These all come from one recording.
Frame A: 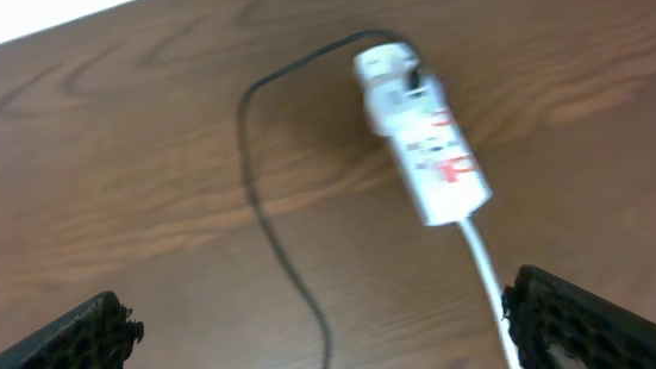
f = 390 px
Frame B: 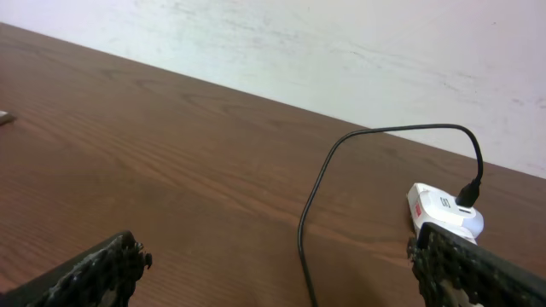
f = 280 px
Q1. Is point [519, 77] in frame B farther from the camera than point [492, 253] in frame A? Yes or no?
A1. yes

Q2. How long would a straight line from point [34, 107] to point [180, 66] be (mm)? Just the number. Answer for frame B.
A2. 295

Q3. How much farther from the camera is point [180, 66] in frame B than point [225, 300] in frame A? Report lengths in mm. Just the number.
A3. 263

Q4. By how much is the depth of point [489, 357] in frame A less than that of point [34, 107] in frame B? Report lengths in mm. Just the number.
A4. 83

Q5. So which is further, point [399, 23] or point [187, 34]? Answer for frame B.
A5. point [187, 34]

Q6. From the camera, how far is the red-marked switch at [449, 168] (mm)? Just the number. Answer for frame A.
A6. 391

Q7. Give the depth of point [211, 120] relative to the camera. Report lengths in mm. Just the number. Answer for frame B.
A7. 501

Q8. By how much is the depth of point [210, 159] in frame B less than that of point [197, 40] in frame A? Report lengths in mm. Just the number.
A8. 70

